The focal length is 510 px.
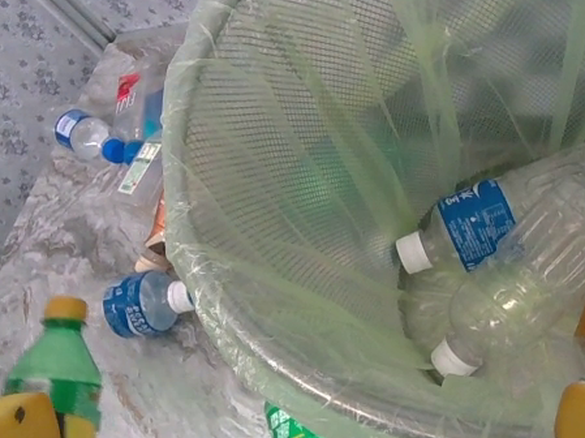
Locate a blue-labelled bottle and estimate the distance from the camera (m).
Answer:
[137,306], 0.485 m

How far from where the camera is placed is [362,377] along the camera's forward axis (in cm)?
13.7

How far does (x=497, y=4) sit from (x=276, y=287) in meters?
0.23

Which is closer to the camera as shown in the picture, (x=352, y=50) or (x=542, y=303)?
(x=352, y=50)

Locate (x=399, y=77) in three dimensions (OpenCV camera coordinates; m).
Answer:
(0.069, -0.091, 0.325)

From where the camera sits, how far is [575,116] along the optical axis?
1.168 ft

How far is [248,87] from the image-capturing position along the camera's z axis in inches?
9.57

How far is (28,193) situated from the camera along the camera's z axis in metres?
0.82

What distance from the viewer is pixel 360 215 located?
346mm

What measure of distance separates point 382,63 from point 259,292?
0.19 metres

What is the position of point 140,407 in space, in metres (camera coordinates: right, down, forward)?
(-0.151, 0.187, 0.506)

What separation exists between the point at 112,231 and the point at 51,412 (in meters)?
0.58

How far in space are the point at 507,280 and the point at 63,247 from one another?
559 mm

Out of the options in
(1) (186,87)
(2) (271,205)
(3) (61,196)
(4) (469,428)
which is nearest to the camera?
(4) (469,428)

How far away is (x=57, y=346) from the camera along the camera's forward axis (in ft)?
1.15

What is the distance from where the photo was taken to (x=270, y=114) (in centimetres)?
25.8

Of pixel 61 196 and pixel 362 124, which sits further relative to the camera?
pixel 61 196

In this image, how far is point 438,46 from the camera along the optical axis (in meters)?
0.32

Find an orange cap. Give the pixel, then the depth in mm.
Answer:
(67,308), 370 mm
